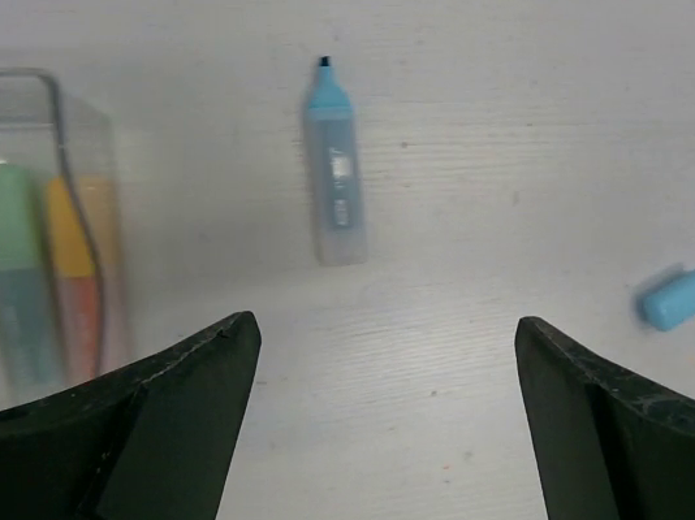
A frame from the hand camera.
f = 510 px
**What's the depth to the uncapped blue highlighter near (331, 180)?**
Depth: 25.2 cm.

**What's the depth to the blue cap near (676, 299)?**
Depth: 29.3 cm.

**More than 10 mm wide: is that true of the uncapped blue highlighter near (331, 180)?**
Yep.

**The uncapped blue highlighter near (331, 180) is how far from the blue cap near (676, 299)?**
I get 20.7 cm.

